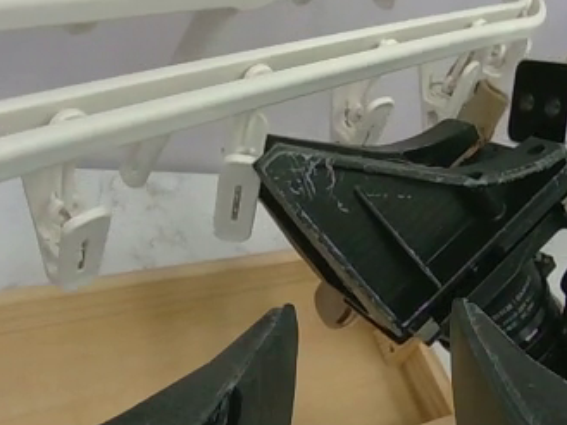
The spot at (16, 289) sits 63.1 cm from the camera.
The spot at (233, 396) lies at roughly 9.3 cm from the camera.
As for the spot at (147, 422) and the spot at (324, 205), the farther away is the spot at (324, 205).
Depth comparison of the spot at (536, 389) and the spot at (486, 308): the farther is the spot at (486, 308).
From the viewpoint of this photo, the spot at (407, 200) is 24.1 cm away.
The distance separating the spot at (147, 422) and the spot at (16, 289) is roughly 58.8 cm.
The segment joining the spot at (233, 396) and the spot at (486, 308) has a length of 18.3 cm.
